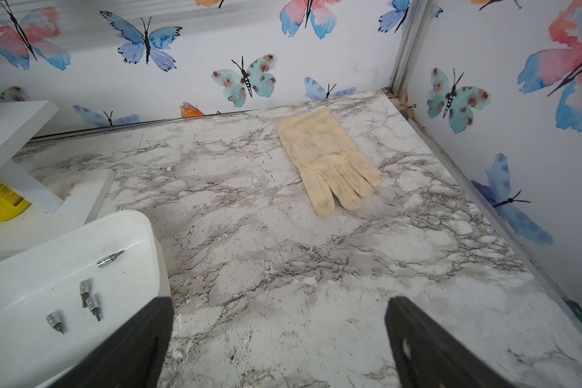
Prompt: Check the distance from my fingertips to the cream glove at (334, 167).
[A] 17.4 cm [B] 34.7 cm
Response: B

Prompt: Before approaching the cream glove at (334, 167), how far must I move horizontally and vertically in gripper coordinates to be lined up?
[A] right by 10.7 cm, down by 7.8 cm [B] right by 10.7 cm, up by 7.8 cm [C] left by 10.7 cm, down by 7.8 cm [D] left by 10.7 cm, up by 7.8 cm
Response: A

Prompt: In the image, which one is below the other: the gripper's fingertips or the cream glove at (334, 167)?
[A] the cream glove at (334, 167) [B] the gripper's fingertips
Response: B

